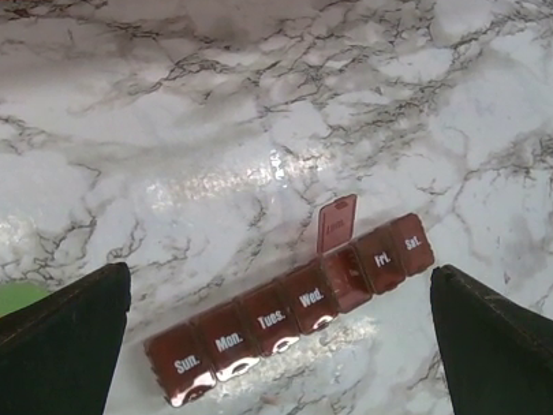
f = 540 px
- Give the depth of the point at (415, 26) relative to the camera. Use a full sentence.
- From the lens, the point at (415, 26) is about 41.9 cm away.
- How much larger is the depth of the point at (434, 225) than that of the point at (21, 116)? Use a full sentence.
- The front-to-back separation from the point at (21, 116) back to the point at (434, 225) is 10.3 cm.
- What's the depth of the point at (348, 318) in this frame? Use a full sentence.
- The camera is separated from the point at (348, 318) by 36.2 cm.
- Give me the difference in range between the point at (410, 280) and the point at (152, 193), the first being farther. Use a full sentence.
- With the point at (152, 193) set to zero depth, the point at (410, 280) sits at 6.6 cm.
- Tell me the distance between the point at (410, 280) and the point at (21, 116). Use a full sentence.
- The distance from the point at (410, 280) to the point at (21, 116) is 27.3 cm.
